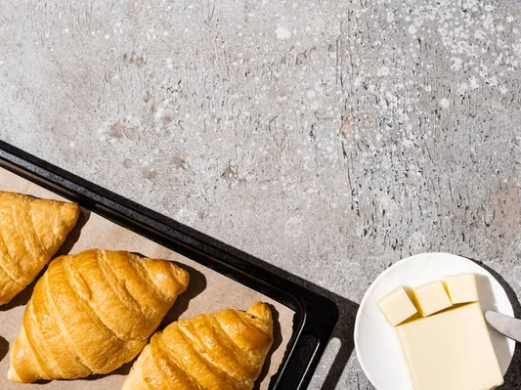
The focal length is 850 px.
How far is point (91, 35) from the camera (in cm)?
68.4
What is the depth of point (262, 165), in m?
0.654
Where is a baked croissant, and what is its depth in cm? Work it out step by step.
Position in the image: (92, 314)
Opposite edges: (8, 374), (176, 265)
Apparent size = √((176 - 8)² + (374 - 265)²) = 200 px
True size ≈ 14.0 cm
Depth = focal length × true size / apparent size = 850 × 14.0 / 200 = 59.5 cm
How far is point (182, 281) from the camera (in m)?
0.595
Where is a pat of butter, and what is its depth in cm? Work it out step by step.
Position in the image: (397, 306)
Opposite edges: (387, 294), (407, 319)
Apparent size = √((407 - 387)² + (319 - 294)²) = 32 px
True size ≈ 2.2 cm
Depth = focal length × true size / apparent size = 850 × 2.2 / 32 = 58.4 cm
